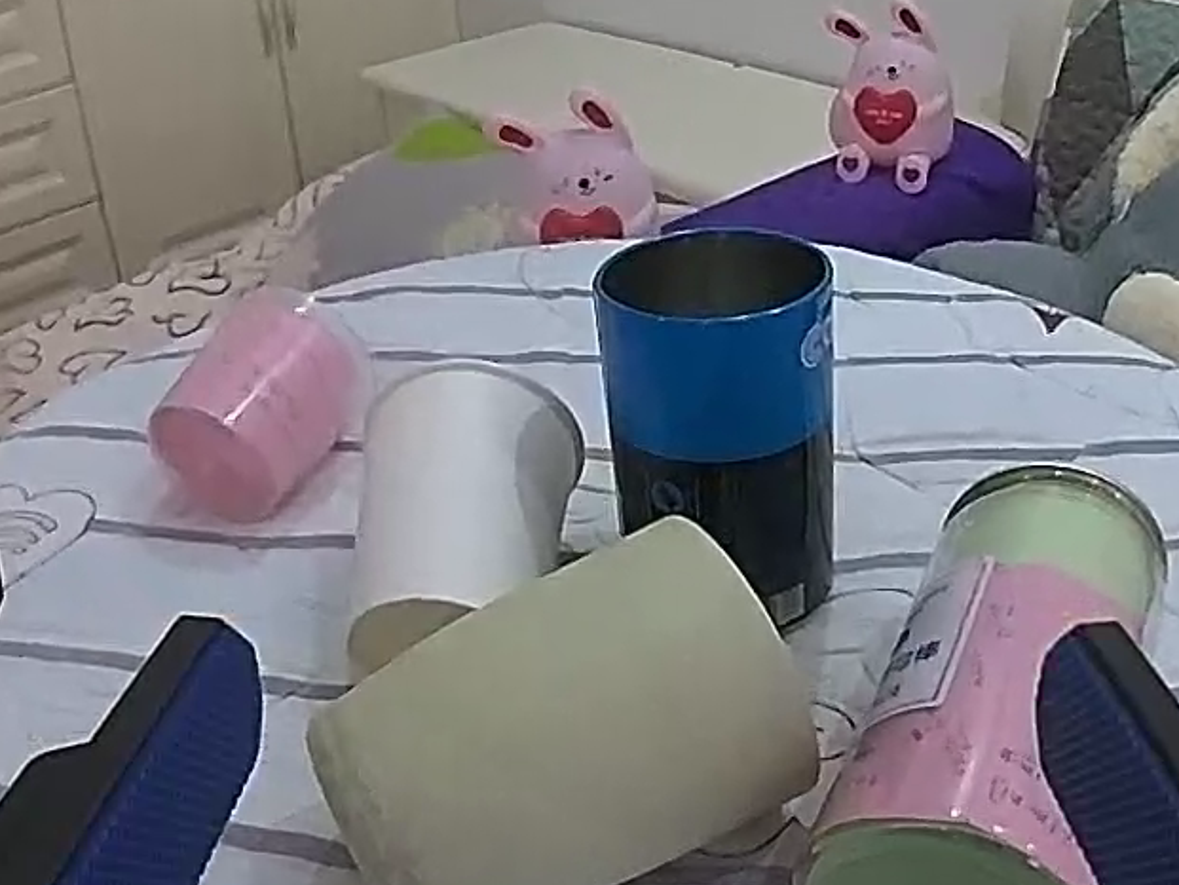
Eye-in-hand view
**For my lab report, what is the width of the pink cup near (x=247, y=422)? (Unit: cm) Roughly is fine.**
approximately 8 cm

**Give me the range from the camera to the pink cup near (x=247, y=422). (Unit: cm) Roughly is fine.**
approximately 38 cm

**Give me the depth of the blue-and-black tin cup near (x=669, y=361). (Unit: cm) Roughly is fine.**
approximately 30 cm

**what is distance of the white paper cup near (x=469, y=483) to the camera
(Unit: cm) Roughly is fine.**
approximately 32 cm

